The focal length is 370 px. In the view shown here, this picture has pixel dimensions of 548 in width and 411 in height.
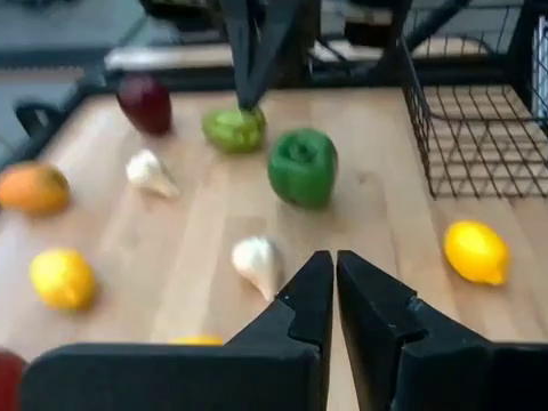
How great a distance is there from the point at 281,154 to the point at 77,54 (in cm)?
351.4

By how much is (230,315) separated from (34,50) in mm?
3906

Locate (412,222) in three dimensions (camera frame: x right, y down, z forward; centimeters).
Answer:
(15.7, 1.9, 41.0)

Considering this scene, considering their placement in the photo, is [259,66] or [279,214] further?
[279,214]

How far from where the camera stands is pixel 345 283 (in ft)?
0.317

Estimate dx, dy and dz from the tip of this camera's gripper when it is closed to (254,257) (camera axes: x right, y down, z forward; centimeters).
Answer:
(-3.6, 2.9, 24.4)

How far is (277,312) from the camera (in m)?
0.069

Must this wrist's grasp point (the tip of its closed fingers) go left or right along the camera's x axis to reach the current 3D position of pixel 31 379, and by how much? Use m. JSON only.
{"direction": "left", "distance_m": 0.041}

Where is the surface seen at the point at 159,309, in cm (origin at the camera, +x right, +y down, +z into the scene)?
(-11.2, 10.2, 36.8)

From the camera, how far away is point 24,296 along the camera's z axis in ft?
1.298

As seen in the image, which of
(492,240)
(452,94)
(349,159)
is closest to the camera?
(492,240)

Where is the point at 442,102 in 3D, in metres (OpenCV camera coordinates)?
(0.267, -0.164, 0.569)

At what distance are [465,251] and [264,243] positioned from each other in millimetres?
189

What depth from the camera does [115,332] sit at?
0.356 meters

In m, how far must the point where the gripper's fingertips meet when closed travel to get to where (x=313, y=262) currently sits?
0.014

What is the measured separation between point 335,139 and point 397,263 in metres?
0.222

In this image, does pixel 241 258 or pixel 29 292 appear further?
pixel 29 292

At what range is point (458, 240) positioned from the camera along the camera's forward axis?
1.110 ft

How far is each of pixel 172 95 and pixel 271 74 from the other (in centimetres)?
46.7

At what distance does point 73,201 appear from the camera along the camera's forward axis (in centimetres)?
49.2

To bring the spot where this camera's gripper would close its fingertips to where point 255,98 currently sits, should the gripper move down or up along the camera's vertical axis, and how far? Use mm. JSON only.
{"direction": "up", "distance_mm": 88}

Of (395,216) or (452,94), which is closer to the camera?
(395,216)

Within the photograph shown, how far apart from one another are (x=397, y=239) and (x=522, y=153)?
0.767 ft

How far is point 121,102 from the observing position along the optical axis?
536 millimetres

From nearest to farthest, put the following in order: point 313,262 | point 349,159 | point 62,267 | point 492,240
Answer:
point 313,262 < point 492,240 < point 62,267 < point 349,159

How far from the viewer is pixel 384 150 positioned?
1.646ft

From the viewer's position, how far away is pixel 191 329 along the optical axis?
0.350 m
